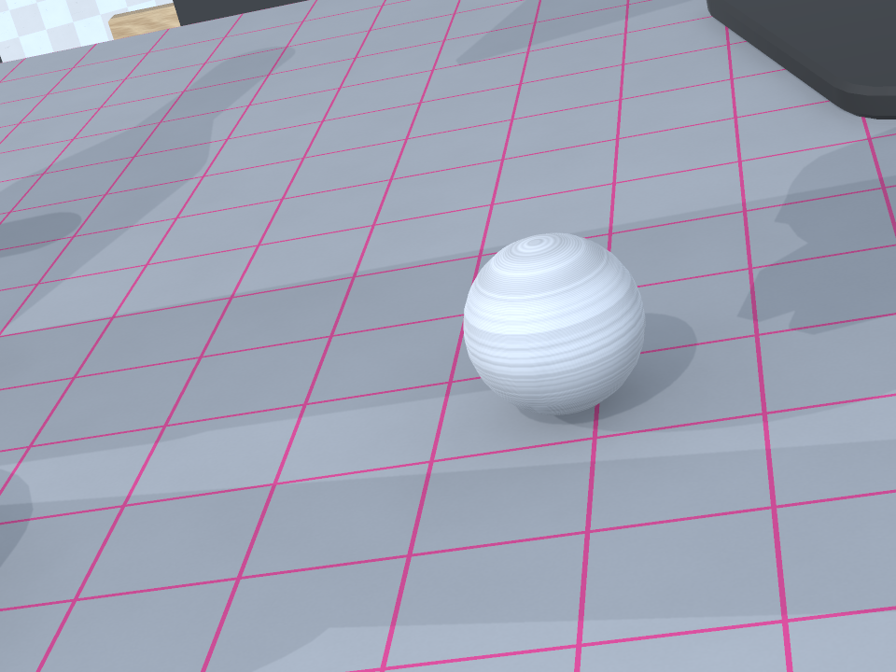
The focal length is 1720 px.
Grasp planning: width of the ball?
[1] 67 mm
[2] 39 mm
2
